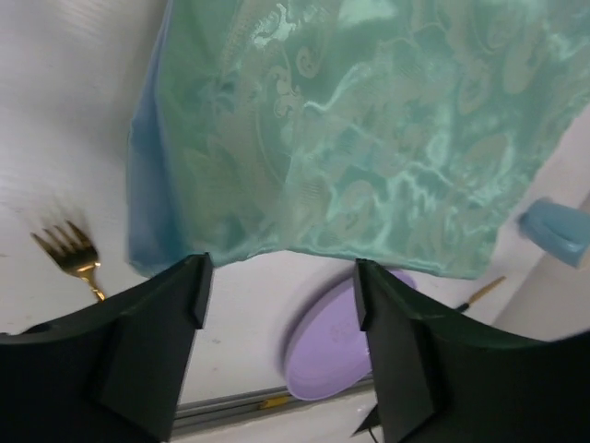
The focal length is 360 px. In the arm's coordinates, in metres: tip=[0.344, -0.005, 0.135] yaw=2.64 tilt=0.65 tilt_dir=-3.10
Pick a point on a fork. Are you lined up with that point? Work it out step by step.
Fork: pixel (75, 254)
Where the gripper would land if lowered vertically: (196, 176)
Gap right in the picture ≈ -0.078 m
Gap up in the picture ≈ -0.041 m
Picture right, in the arm's axes = (cos(yaw), sin(yaw)) = (cos(2.64), sin(2.64)) = (-0.877, 0.481)
Picture up, in the arm's axes = (-sin(yaw), cos(yaw)) = (-0.481, -0.877)
Move = gap right × picture right + gap up × picture up = -0.078 × (-0.877, 0.481) + (-0.041) × (-0.481, -0.877) = (0.088, -0.002) m
New position = tip + move = (0.344, -0.005) + (0.088, -0.002) = (0.432, -0.007) m
Distance to move = √(0.088² + (-0.002)²) = 0.088 m
Lined up (within 0.02 m)? 0.088 ≥ 0.02, so no
